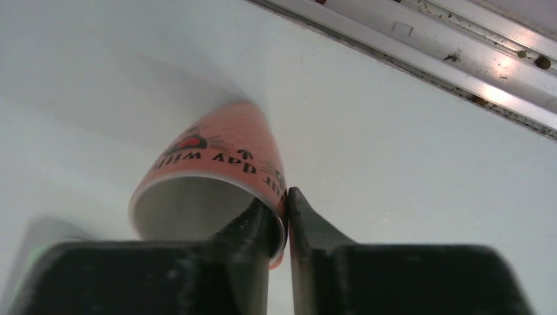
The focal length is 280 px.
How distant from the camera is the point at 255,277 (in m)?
0.072

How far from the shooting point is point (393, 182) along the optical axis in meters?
0.201

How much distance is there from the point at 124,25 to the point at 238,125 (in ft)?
0.354

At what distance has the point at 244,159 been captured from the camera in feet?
0.398

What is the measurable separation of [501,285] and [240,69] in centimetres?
17.3

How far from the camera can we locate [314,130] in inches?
7.55

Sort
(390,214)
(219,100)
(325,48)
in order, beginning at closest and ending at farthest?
(325,48)
(219,100)
(390,214)

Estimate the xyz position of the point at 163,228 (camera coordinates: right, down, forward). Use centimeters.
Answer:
(-5.8, 3.5, 13.8)

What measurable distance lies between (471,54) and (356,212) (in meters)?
0.128

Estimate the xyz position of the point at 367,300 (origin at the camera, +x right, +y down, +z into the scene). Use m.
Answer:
(0.009, 0.016, 0.030)

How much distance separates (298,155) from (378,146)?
55mm

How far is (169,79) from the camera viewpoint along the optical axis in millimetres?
190

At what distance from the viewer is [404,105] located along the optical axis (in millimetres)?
176

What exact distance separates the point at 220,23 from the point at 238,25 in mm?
11

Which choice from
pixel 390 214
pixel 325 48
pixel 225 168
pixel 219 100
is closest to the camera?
pixel 225 168

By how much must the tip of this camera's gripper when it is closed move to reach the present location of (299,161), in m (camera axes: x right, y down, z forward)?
(0.014, -0.015, 0.054)

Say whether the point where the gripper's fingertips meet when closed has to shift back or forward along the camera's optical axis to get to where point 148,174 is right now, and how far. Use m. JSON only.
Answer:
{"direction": "back", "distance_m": 0.036}

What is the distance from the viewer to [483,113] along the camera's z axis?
17.2 centimetres

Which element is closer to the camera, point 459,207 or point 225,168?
point 225,168

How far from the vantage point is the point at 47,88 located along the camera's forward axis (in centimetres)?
20.6

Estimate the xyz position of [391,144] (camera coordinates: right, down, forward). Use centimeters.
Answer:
(7.4, -0.9, 18.9)

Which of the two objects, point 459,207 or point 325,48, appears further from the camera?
point 459,207

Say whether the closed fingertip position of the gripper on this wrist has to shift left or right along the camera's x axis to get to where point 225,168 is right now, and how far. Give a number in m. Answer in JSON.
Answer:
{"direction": "left", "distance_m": 0.021}

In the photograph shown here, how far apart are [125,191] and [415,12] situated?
251mm

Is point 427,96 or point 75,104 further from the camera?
point 75,104

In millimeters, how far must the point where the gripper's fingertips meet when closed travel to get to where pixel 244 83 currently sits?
79

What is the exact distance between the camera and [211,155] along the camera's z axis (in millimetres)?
115
